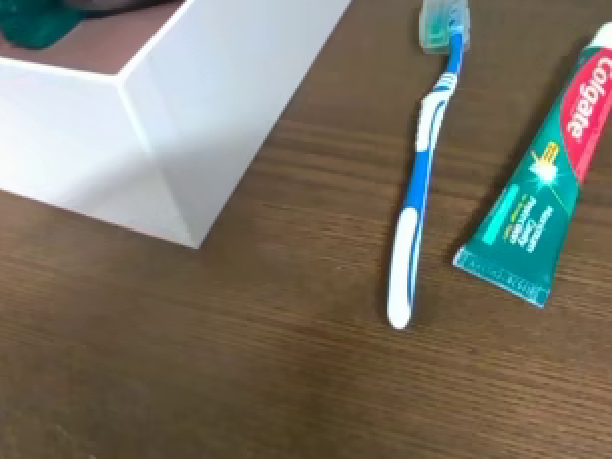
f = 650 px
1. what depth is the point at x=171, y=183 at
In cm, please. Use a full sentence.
The point at x=171, y=183 appears at a camera distance of 24.0cm.
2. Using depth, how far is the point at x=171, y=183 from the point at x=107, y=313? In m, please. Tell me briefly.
Straight-line distance, the point at x=171, y=183 to the point at x=107, y=313: 0.061m.
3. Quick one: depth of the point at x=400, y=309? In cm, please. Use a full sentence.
From the lens, the point at x=400, y=309 is about 23.0cm away.
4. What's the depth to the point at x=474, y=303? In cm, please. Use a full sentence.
Measured from the camera, the point at x=474, y=303 is 23.8cm away.
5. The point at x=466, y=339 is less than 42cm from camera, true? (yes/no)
yes
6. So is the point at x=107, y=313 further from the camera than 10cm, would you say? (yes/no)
yes
